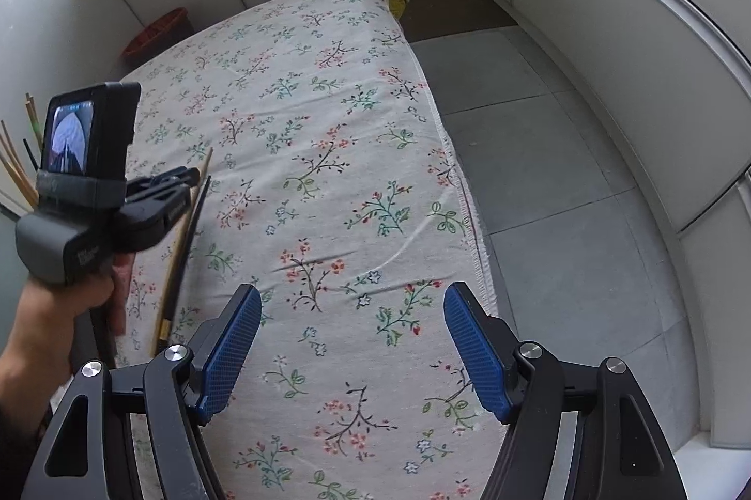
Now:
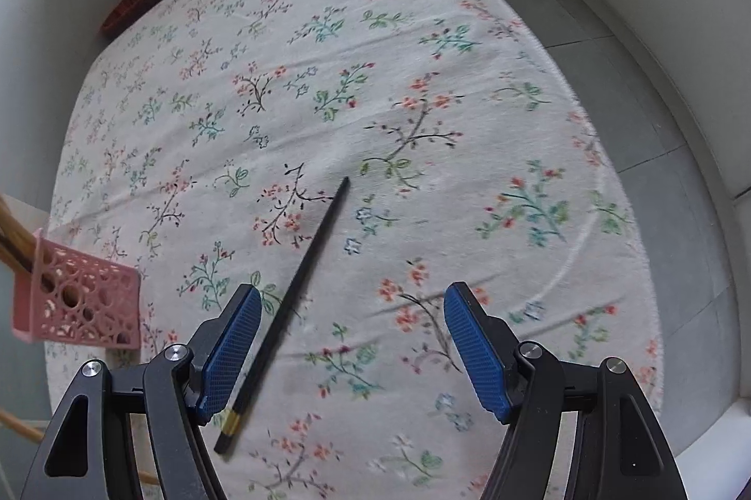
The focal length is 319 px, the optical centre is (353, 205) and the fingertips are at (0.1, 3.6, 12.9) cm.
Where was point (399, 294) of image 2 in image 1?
[291, 259]
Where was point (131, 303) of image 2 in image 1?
[127, 266]
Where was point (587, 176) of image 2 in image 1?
[433, 192]
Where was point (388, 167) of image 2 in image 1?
[300, 184]
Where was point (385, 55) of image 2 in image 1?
[317, 110]
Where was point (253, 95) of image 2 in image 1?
[230, 133]
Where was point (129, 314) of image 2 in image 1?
[124, 273]
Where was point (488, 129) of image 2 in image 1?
[367, 161]
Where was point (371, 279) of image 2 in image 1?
[277, 249]
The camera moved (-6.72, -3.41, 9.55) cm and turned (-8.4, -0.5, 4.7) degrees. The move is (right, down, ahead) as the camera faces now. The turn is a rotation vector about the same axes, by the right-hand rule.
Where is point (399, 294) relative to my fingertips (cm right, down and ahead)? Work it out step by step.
In image 1: (291, 259)
Lens distortion: small
Without the rotation = (291, 259) rotated by (8.4, 0.5, -4.7) degrees = (297, 216)
Parallax in x = 297 - 399 = -102 px
Pixels from centre = 297 - 353 = -56 px
Depth = (focal length * move right - pixels from centre * move ahead) / parallax = (319 * (-6.72) - (-56) * 9.55) / (-102) = (-2143.68 - (-534.8)) / (-102) = -1608.88 / (-102) = 15.8 cm
Right of the camera: about 2.3 cm
Down from the camera: about 4.6 cm
From the fingertips = (right, down, depth) - fingertips = (2.3, 4.6, 15.8) - (0.1, 3.6, 12.9) = (2.2, 1.0, 2.9) cm
Would closing now pinch that exact spot? no
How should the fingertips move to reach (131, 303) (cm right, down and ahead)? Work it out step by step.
In image 1: (127, 266)
Lens distortion: large, but it mostly cancels out here
Without the rotation = (127, 266) rotated by (8.4, 0.5, -4.7) degrees = (140, 236)
Parallax in y = 236 - 303 = -67 px
Pixels from centre = 236 - 205 = 31 px
Depth = (focal length * move down - pixels from centre * move ahead) / parallax = (319 * (-3.41) - 31 * 9.55) / (-67) = (-1087.79 - 296.05) / (-67) = -1383.84 / (-67) = 20.7 cm
Right of the camera: about -18.4 cm
Down from the camera: about 8.1 cm
From the fingertips = (right, down, depth) - fingertips = (-18.4, 8.1, 20.7) - (0.1, 3.6, 12.9) = (-18.5, 4.5, 7.8) cm
Would closing now pinch that exact spot? no
